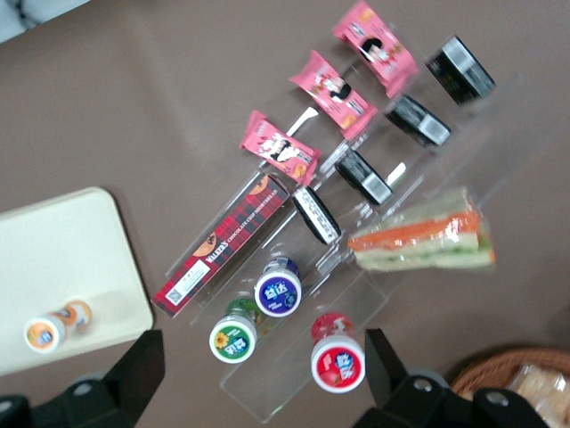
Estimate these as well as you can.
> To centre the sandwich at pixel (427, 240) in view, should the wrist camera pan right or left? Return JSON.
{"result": "right"}
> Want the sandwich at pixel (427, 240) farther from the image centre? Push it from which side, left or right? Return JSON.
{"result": "left"}
